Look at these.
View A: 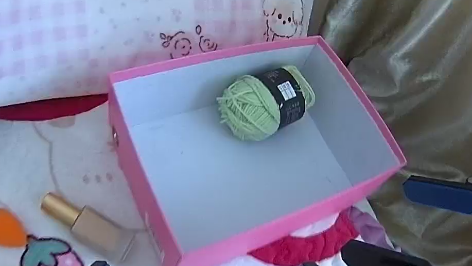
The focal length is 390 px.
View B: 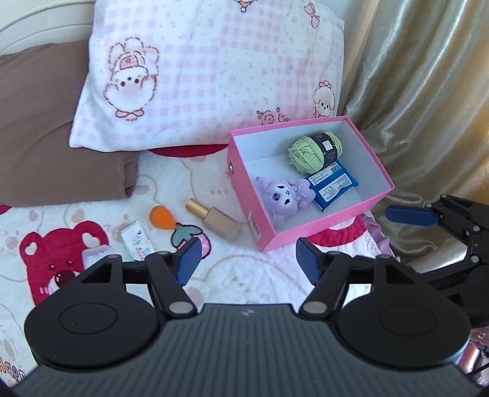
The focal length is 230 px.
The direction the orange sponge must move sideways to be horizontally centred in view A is right.
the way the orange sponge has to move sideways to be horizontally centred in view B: right.
